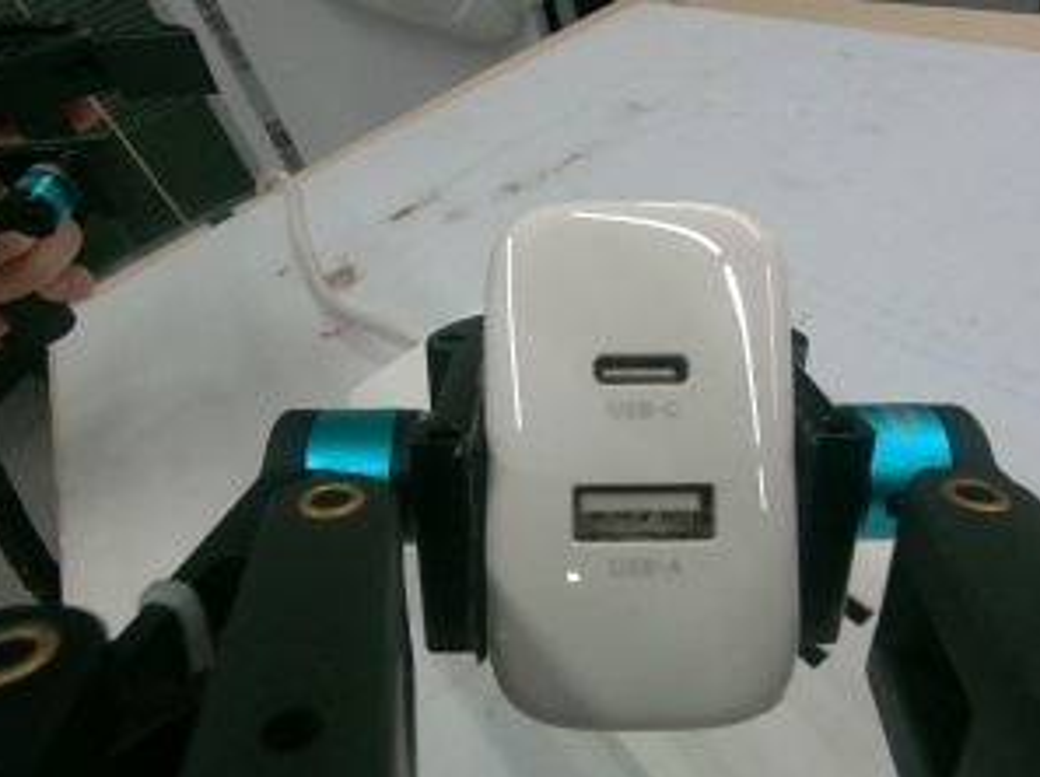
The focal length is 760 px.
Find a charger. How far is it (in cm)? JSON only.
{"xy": [639, 540], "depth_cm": 8.4}
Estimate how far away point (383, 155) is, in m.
0.55
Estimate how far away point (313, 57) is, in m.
1.71
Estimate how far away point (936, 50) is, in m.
0.40
